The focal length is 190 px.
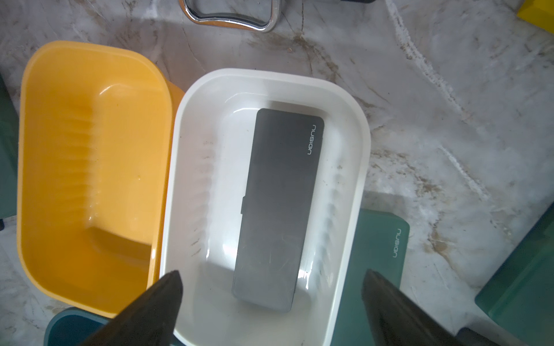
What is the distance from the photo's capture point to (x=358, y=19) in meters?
0.20

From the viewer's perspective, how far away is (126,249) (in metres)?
0.26

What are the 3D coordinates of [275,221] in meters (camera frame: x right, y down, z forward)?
(0.002, 0.048, 0.201)

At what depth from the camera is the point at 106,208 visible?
0.26 meters

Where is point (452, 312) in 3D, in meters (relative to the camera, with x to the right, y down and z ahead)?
(0.195, 0.143, 0.211)

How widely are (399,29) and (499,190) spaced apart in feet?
0.59

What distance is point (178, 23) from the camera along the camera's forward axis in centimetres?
22.8

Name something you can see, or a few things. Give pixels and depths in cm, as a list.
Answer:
- black pencil case (275, 203): 20.0 cm
- white tub (359, 119): 14.5 cm

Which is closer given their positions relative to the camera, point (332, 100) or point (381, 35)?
point (332, 100)

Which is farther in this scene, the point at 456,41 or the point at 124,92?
the point at 124,92

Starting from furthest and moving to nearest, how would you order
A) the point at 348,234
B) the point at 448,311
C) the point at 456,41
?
the point at 448,311 → the point at 456,41 → the point at 348,234

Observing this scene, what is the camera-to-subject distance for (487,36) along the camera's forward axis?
0.606ft

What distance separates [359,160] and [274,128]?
84mm

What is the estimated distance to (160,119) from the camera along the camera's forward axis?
0.24 meters

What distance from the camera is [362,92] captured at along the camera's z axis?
0.20 meters

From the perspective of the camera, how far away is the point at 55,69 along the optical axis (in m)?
0.20

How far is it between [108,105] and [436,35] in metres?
0.38

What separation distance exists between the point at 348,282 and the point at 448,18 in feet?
0.86
